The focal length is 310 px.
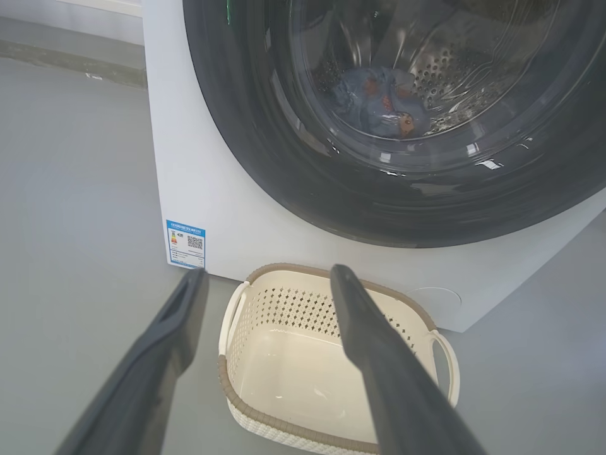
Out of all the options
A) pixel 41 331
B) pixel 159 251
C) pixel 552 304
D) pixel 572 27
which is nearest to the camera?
pixel 572 27

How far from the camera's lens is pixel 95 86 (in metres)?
0.991

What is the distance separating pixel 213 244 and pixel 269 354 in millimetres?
201

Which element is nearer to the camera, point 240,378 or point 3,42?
point 240,378

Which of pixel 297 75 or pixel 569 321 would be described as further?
pixel 569 321

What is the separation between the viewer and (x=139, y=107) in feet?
3.157

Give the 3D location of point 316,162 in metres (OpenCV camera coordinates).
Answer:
(0.016, -0.075, 0.359)

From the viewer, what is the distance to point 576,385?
1.979 feet

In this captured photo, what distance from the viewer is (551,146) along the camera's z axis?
0.321m

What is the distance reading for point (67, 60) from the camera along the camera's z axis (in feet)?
3.119

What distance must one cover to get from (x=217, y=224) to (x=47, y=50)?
1035mm

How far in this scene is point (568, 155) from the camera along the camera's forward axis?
0.314 metres

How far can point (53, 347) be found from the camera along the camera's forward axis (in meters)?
0.420

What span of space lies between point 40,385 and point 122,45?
1.125 metres

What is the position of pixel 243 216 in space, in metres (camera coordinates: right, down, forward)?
(-0.088, -0.016, 0.451)

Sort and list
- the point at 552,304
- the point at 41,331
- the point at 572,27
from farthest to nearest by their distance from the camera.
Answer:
the point at 552,304, the point at 41,331, the point at 572,27

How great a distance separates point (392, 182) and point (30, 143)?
88.3 cm

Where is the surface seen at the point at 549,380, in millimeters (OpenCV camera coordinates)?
(457, 283, 595)

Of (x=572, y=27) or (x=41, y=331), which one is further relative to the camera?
(x=41, y=331)

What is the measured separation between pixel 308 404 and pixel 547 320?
0.588 meters

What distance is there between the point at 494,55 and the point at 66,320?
0.683 m

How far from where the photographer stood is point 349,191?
0.367 m

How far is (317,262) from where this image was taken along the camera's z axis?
0.503 meters
